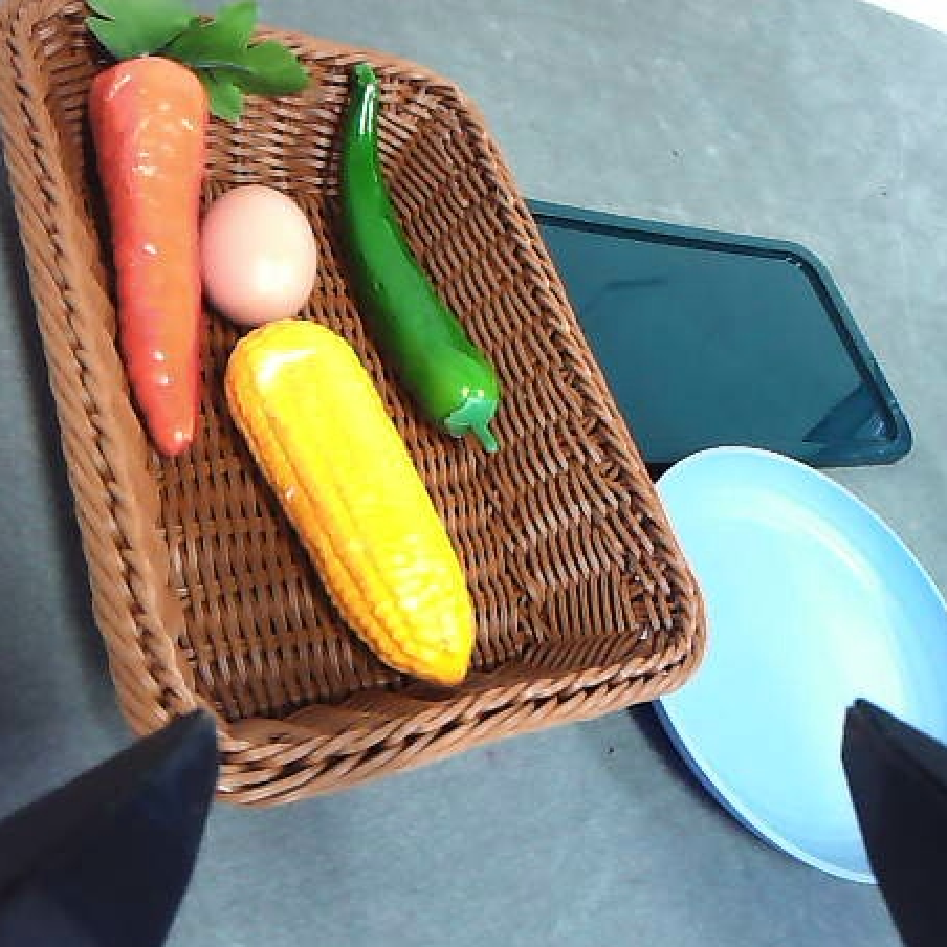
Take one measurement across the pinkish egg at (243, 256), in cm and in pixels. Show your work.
True size ≈ 4.1 cm
Opposite edges: (202, 256), (317, 256)
Size in pixels = 317 - 202 = 115 px
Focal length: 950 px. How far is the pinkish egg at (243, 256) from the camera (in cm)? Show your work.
Distance = focal length × true size / size in pixels = 950 × 4.1 / 115 = 33.9 cm
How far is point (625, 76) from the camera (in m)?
0.653
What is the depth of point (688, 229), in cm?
57.8
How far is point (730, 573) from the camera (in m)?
0.455
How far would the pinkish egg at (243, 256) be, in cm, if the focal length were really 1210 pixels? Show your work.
Distance = focal length × true size / size in pixels = 1210 × 4.1 / 115 = 43.1 cm
